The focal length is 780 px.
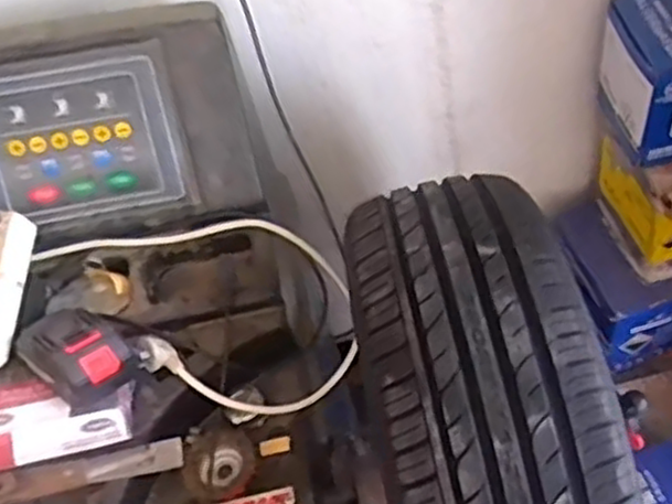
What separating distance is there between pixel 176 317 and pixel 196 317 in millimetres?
22

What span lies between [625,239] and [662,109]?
33.4cm

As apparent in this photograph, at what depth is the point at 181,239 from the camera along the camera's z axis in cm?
92.5

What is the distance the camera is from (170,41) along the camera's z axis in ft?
2.904

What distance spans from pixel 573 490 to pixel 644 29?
704 mm

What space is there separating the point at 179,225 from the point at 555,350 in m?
0.469

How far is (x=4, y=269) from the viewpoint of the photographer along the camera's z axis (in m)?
0.840

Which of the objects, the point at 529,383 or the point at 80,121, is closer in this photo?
the point at 529,383

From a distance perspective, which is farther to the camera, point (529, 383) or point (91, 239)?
point (91, 239)

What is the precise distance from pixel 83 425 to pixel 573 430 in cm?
45.9

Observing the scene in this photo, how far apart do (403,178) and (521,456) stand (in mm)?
775

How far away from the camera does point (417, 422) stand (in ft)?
2.088

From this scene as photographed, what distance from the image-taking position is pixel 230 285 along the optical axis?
33.82 inches

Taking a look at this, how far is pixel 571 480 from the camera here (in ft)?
1.984

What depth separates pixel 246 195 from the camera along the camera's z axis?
90.5cm

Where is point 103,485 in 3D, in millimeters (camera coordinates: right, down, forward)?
(-229, 237, 810)

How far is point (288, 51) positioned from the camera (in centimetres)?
111.1

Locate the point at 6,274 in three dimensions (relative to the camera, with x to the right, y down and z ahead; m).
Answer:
(-0.322, 0.026, 0.839)

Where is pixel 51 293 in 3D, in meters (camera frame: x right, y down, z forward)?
(-0.305, 0.050, 0.912)

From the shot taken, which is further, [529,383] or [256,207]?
[256,207]

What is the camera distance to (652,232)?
47.71 inches
